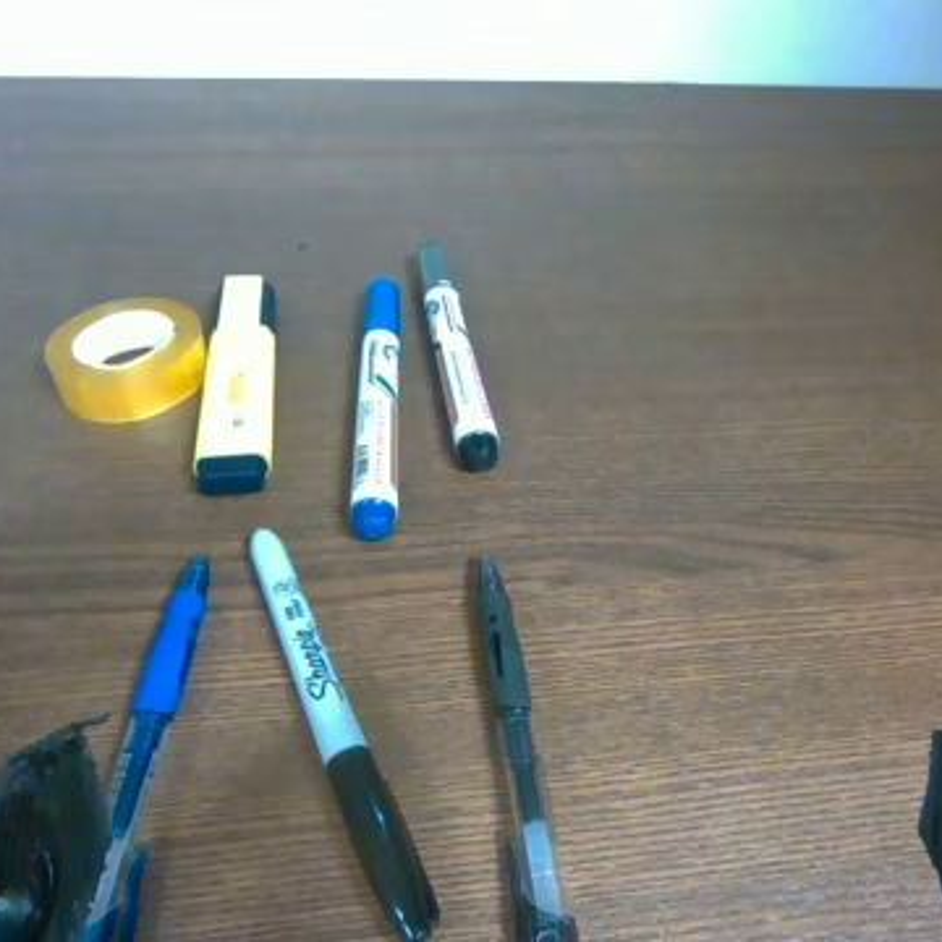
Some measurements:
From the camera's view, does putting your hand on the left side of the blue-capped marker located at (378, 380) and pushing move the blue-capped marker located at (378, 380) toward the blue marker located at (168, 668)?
no

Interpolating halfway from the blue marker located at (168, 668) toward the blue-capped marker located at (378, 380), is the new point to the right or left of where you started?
right

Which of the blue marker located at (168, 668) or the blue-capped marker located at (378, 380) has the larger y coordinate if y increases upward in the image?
the blue-capped marker

